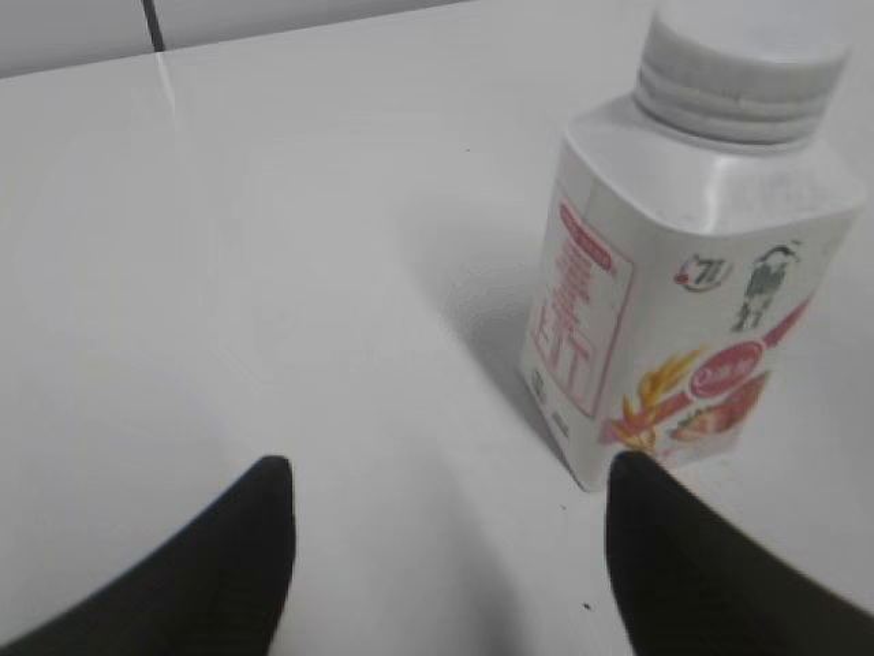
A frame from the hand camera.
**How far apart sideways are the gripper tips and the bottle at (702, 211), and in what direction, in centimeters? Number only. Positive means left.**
-4.4

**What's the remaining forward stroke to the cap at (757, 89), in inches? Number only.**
0.8

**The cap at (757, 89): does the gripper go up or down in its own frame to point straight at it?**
up

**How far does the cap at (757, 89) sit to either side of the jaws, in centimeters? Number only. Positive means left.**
-5.0

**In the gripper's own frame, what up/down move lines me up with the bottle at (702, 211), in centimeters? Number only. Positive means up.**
4.9

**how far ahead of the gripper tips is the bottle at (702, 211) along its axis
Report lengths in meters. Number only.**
0.017

